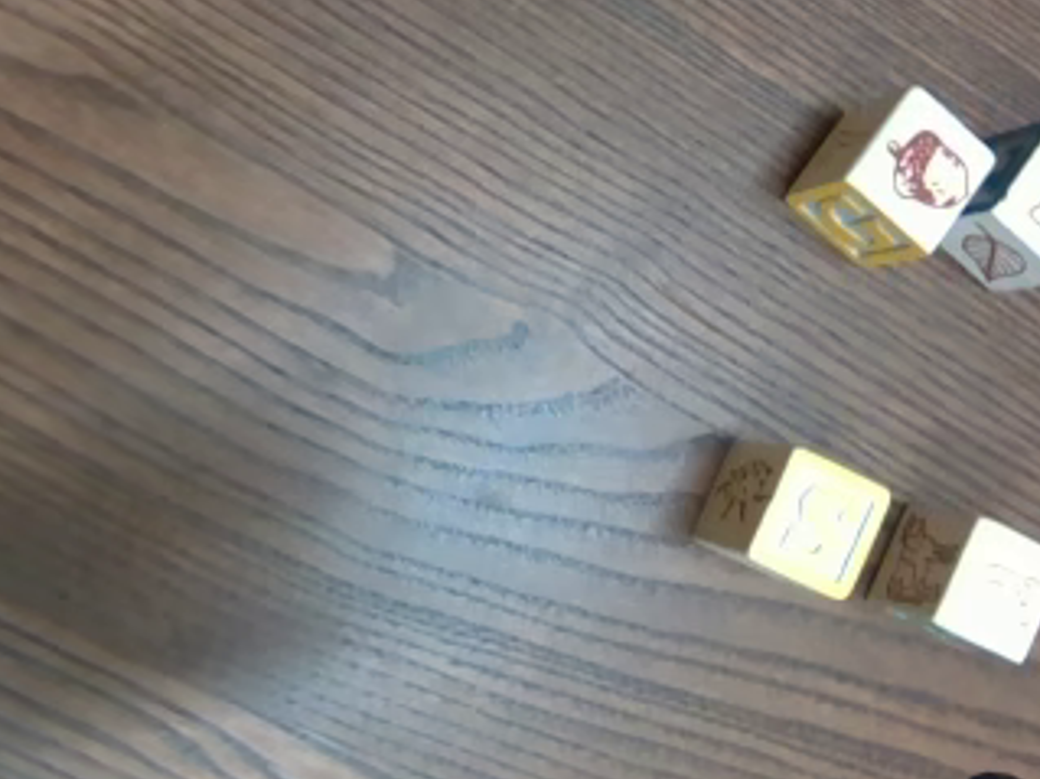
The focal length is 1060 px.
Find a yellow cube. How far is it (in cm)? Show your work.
Position in the image: (797, 516)
Opposite edges: (715, 480), (871, 546)
Apparent span = √((871 - 715)² + (546 - 480)²) = 169 px
Real span ≈ 4.1 cm
Depth = focal length × real span / apparent span = 1060 × 4.1 / 169 = 25.7 cm
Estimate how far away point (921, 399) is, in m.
0.300
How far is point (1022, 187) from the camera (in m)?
0.267
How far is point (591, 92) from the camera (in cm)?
27.7
